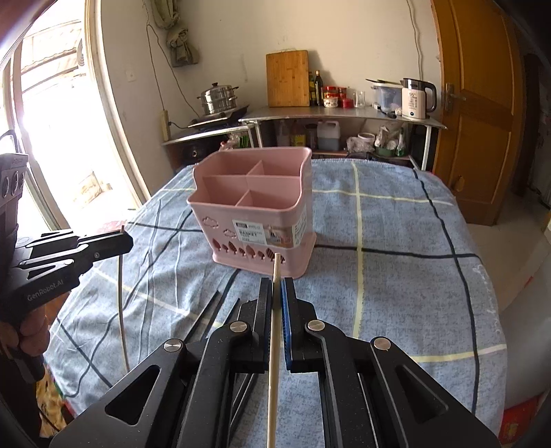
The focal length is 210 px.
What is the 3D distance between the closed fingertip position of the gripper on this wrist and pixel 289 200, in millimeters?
139

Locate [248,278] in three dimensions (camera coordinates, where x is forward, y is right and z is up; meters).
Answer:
(0.282, -0.034, -0.064)

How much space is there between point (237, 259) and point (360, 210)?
0.228 m

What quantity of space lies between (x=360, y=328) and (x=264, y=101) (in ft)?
5.333

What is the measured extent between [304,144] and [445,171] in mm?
1020

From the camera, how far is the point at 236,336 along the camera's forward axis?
0.070 meters

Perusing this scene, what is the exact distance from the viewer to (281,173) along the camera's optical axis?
276 millimetres

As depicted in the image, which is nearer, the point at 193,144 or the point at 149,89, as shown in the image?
the point at 149,89

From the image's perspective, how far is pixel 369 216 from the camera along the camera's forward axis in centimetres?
33.7

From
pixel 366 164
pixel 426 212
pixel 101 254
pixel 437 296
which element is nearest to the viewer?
pixel 101 254

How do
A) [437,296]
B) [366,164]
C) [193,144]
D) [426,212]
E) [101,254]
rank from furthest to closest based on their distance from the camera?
[193,144] → [366,164] → [426,212] → [437,296] → [101,254]

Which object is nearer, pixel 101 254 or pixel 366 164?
pixel 101 254

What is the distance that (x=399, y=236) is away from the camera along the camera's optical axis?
0.955 feet

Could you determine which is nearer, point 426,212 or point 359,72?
point 426,212

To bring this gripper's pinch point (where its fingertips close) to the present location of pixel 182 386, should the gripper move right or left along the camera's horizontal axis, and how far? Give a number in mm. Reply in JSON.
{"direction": "left", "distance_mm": 32}

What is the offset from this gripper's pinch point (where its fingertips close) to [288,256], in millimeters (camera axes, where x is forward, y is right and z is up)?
(124, 15, 6)

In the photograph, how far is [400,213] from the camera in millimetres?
332

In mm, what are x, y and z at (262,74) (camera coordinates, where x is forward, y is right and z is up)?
(1265, -87, 1166)

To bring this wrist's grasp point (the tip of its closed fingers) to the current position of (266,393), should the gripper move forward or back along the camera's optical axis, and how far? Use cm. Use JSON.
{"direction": "forward", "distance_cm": 3.6}

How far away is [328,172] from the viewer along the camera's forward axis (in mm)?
471

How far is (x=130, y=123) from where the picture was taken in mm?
1009

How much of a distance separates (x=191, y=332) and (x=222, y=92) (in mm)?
1420

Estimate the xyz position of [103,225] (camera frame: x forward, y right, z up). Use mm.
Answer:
(1952, -2064, 65)

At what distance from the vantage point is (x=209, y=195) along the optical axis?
0.940 ft

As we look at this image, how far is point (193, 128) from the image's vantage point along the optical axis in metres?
1.350

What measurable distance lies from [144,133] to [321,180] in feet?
4.341

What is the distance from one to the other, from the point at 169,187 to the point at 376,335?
615 millimetres
